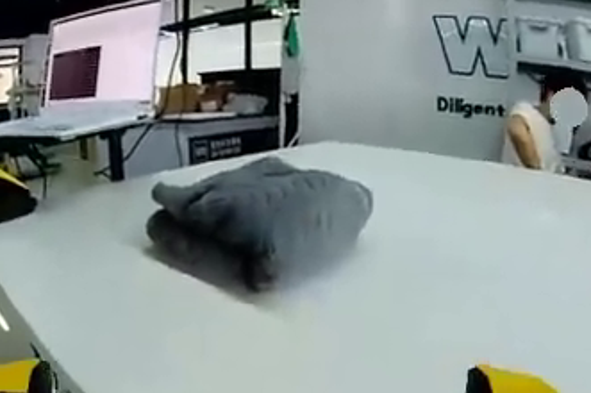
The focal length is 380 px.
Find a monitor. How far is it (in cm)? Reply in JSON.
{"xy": [100, 52], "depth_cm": 74.6}
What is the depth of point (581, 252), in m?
0.36
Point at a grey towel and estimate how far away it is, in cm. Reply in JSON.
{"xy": [266, 222], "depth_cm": 32.1}
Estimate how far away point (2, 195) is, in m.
0.30
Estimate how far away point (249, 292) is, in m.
0.33
